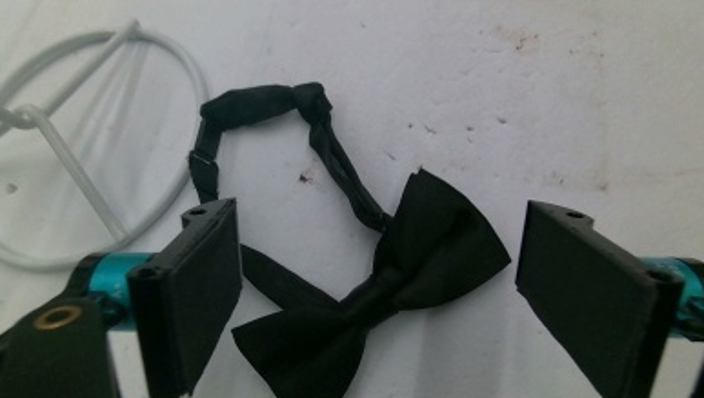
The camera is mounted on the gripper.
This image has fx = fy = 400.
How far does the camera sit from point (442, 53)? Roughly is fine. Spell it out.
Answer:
nineteen centimetres
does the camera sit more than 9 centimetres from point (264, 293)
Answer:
yes
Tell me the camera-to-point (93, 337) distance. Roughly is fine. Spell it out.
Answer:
six centimetres
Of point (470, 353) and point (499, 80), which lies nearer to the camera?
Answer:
point (470, 353)
